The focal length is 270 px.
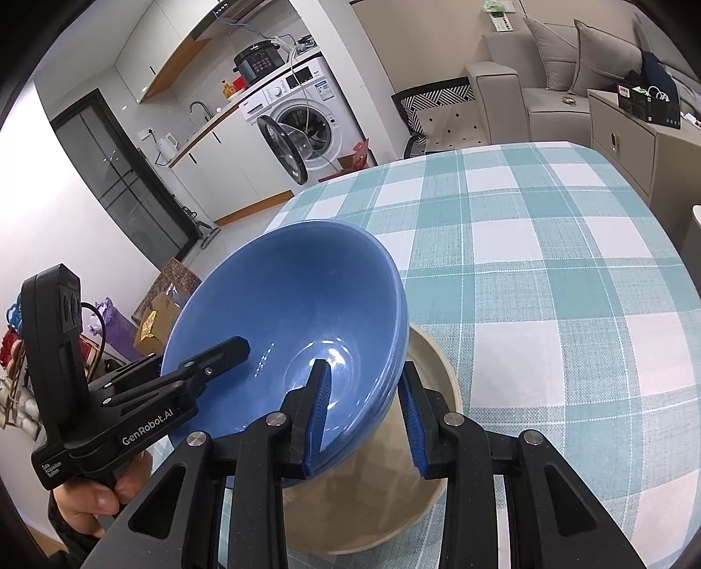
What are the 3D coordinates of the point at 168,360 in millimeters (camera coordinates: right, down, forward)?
(-139, 42, 153)

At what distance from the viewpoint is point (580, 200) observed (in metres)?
0.249

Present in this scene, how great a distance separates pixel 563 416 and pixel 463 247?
20.6cm

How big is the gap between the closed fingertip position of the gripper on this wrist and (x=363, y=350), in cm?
4.8

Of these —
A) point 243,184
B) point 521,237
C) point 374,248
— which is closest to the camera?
point 374,248

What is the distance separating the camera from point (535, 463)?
52mm

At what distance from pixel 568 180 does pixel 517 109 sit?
816 mm

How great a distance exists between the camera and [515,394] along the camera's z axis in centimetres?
17.1

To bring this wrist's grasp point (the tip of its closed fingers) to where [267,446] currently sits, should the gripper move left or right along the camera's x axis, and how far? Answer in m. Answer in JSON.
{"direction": "left", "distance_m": 0.028}

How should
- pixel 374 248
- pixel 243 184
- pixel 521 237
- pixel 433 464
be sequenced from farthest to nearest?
pixel 243 184 > pixel 521 237 > pixel 374 248 > pixel 433 464

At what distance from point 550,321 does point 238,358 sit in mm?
251

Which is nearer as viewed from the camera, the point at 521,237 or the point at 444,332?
the point at 444,332

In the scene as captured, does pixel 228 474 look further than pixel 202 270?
No

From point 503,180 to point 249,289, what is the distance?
1.228ft

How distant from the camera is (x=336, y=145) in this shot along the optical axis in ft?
4.367

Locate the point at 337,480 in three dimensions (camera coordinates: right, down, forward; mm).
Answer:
(-19, 134, 171)

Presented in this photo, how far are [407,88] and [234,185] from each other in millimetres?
1536

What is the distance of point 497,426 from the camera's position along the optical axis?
162 millimetres

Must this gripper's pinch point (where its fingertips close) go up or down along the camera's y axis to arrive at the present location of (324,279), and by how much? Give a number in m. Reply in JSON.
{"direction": "up", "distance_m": 0.054}

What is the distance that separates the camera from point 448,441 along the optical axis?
70mm

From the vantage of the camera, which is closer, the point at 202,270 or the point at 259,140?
the point at 259,140

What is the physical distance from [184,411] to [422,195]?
39.9cm

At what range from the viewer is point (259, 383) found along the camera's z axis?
19.4 cm

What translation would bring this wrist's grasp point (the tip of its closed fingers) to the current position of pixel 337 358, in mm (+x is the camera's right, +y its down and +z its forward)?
(-20, 4, 65)

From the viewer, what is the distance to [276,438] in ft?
0.230

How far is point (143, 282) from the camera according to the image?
1.276 meters

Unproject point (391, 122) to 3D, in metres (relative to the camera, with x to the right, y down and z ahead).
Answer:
(0.164, -1.061, 1.314)
